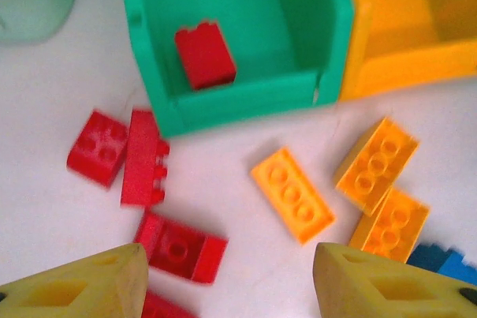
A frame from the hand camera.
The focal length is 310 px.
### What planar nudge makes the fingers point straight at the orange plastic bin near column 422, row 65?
right by 13.0 centimetres, then up by 3.0 centimetres

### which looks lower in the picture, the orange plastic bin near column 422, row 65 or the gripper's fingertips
the gripper's fingertips

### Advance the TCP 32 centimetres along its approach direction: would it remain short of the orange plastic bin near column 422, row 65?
no

